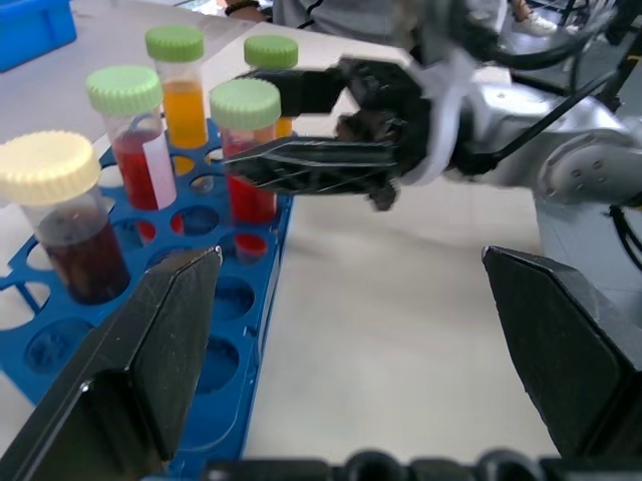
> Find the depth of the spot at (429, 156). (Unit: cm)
That's 20.8 cm.
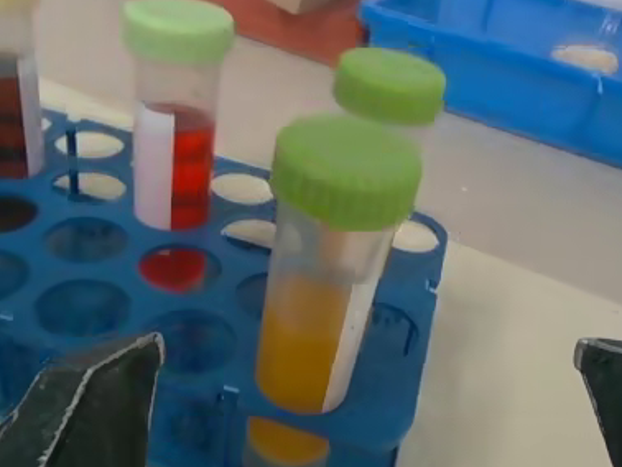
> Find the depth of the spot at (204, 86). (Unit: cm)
That's 21.1 cm.
